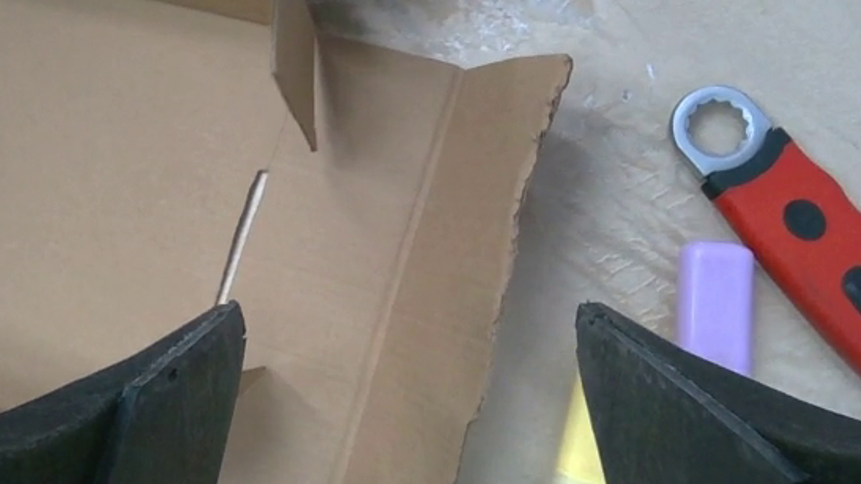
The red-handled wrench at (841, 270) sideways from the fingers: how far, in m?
Estimate: 0.137 metres to the right.
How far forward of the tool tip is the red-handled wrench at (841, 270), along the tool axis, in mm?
45 millimetres.
